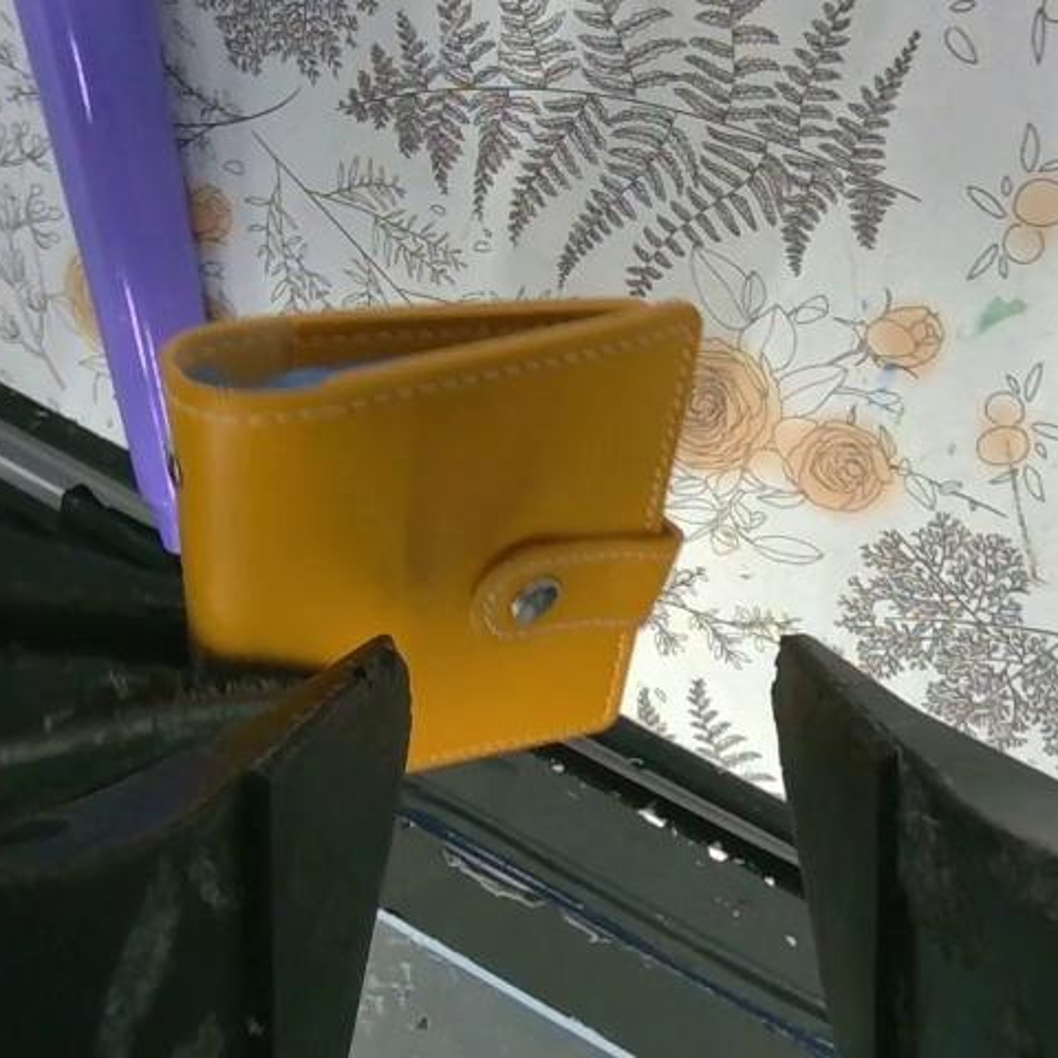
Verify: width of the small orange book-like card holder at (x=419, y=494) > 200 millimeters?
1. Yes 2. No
2
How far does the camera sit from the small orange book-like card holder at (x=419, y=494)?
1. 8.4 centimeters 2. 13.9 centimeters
2
